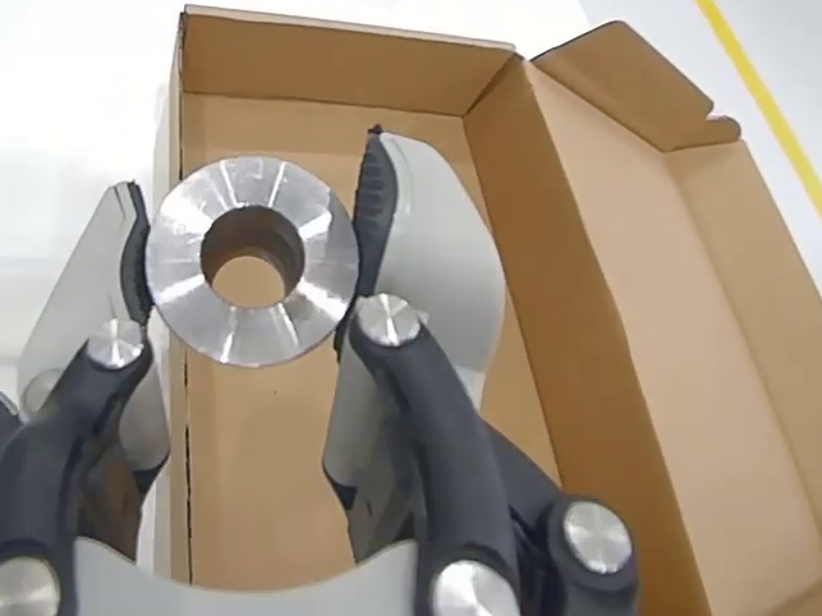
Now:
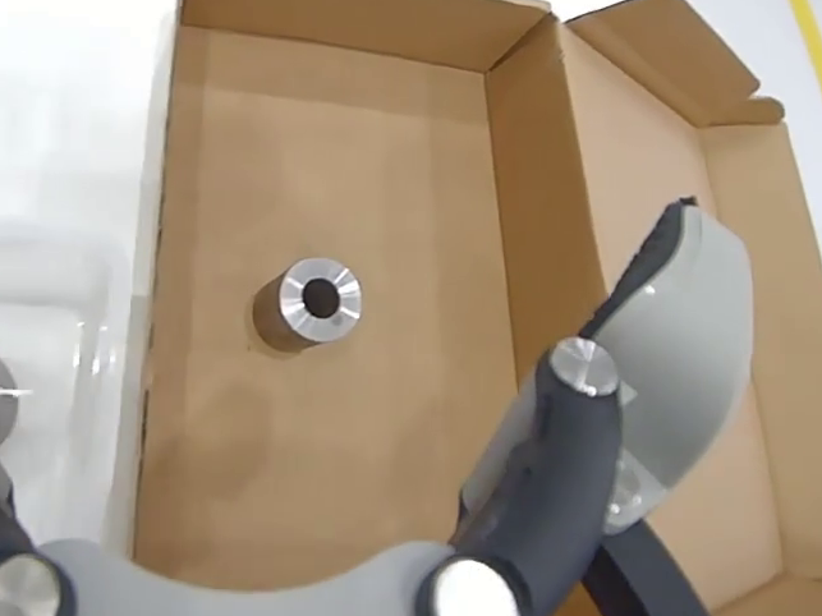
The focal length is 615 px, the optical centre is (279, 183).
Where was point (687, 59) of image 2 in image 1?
[645, 85]
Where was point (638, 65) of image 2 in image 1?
[602, 95]
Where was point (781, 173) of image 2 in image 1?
[750, 184]
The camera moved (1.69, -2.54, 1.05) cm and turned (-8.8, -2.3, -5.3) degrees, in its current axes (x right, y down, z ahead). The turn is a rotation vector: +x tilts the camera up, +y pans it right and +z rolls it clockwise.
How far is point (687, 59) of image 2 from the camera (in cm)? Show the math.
Match in image 1: (645, 85)
Lens distortion: too large to triangulate
Depth by eye ≈ 37.5 cm
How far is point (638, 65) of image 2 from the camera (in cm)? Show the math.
Match in image 1: (602, 95)
Lens distortion: too large to triangulate
Depth by eye ≈ 37.5 cm
